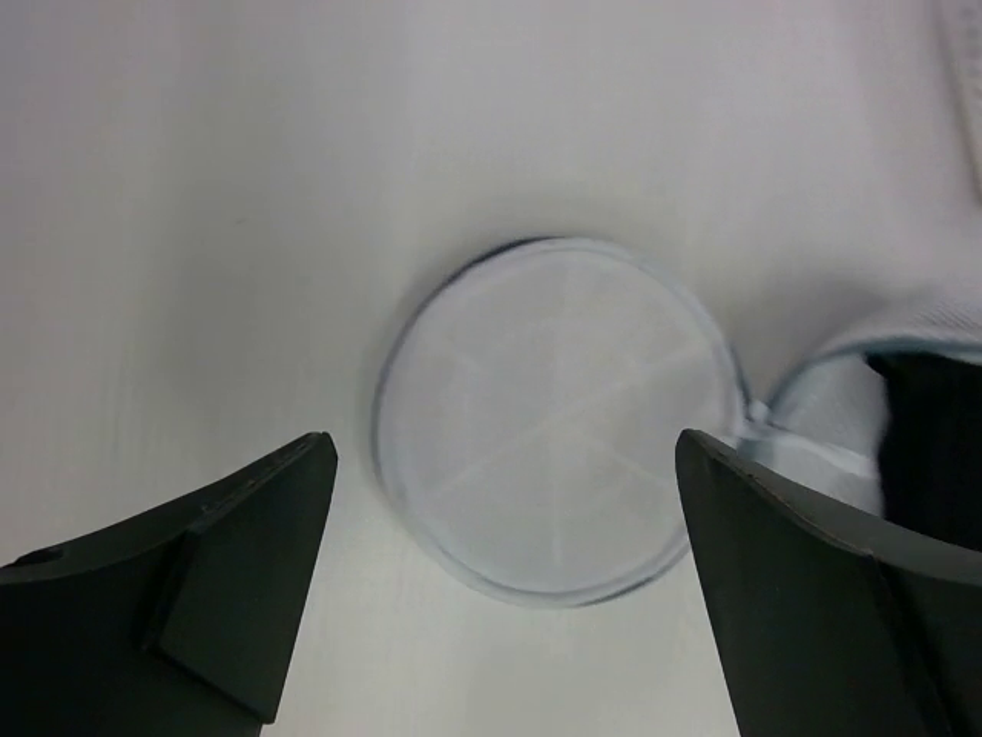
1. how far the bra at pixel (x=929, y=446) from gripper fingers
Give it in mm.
That's about 201 millimetres.
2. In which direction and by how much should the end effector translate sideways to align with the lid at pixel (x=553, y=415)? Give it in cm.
Just about 2.3 centimetres right.
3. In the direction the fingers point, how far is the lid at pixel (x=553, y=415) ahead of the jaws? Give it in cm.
The lid at pixel (x=553, y=415) is 8.2 centimetres ahead.
